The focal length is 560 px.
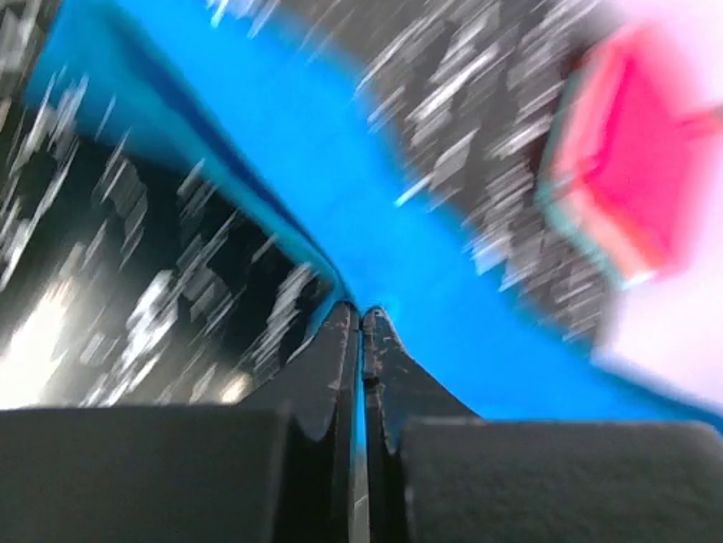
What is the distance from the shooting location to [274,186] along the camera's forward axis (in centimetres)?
42.8

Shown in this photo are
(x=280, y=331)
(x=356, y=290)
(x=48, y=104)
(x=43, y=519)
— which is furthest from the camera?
(x=356, y=290)

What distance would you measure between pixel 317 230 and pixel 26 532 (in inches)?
16.75

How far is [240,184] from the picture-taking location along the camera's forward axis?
41.5 cm

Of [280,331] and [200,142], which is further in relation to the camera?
[280,331]

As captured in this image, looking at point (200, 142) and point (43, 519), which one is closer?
point (43, 519)

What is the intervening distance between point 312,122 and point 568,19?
409 mm

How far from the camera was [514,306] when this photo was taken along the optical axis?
610mm

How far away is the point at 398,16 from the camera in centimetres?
50.3

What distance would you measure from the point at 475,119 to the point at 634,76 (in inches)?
9.32

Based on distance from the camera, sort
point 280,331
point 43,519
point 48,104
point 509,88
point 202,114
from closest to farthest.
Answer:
point 43,519
point 48,104
point 202,114
point 280,331
point 509,88

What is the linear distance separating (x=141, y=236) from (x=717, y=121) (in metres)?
0.793

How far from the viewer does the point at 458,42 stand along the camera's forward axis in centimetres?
55.0

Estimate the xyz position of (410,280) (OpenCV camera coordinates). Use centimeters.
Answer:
(4.5, 0.8, 50.9)

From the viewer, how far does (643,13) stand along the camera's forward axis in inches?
25.97

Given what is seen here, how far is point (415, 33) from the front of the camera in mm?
516

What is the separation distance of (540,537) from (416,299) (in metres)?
0.481

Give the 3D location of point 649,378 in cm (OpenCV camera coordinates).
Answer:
(38.2, 14.2, 73.8)

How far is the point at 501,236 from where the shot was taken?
1.972 ft

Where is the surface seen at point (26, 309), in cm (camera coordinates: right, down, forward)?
(-20.3, 2.3, 33.9)

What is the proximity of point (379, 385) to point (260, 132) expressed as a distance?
35.6 cm

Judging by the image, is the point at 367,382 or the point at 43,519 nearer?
the point at 43,519

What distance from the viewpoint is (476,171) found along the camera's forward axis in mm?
574
